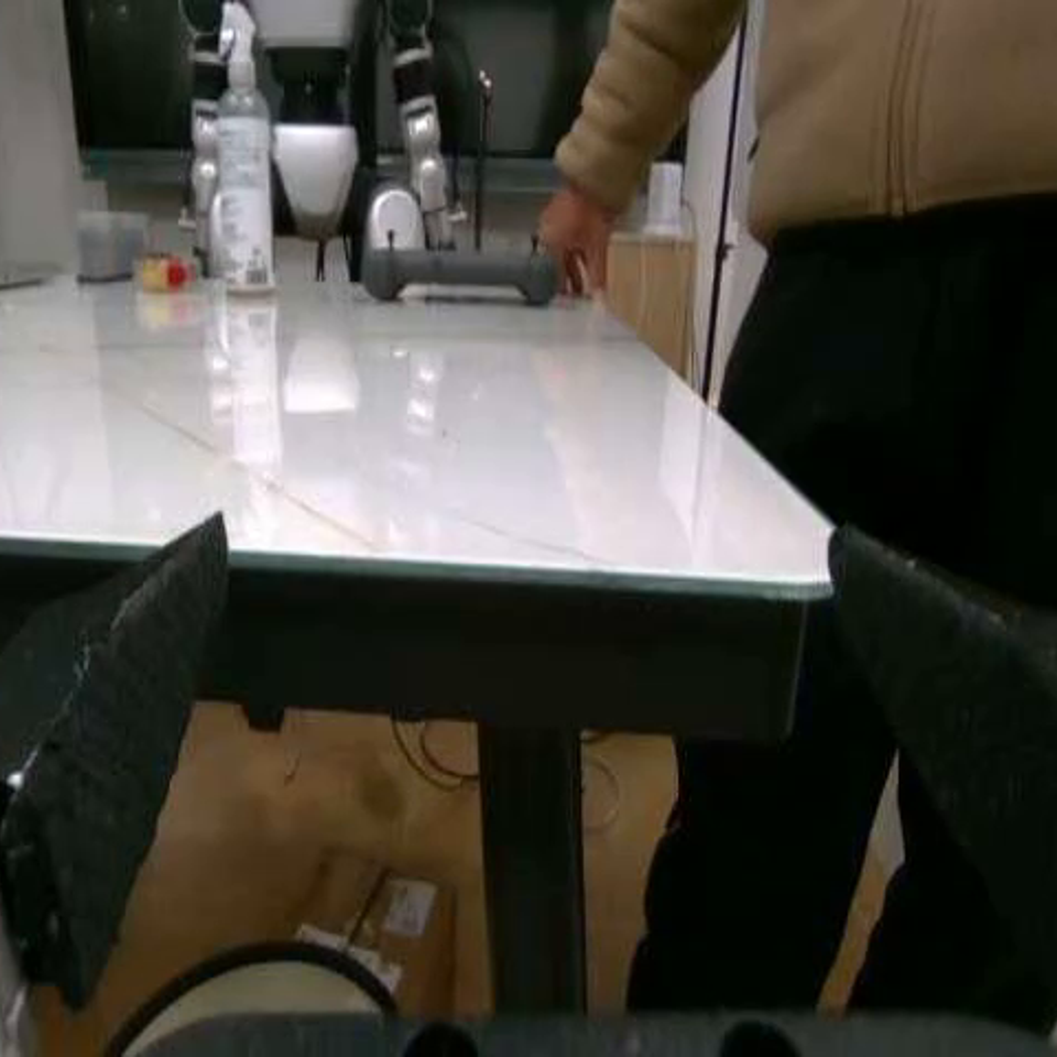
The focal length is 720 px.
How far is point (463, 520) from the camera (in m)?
0.215
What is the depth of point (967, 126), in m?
0.386
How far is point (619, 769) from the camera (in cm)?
146.3
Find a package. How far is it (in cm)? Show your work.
Position in the image: (368, 912)
Opposite edges: (304, 907), (451, 959)
Size in the image = sqrt((451 - 304)^2 + (959 - 907)^2) = 156 px
Actual size ≈ 19.2 cm
Depth = focal length * actual size / size in the image = 720 * 19.2 / 156 = 88.6 cm
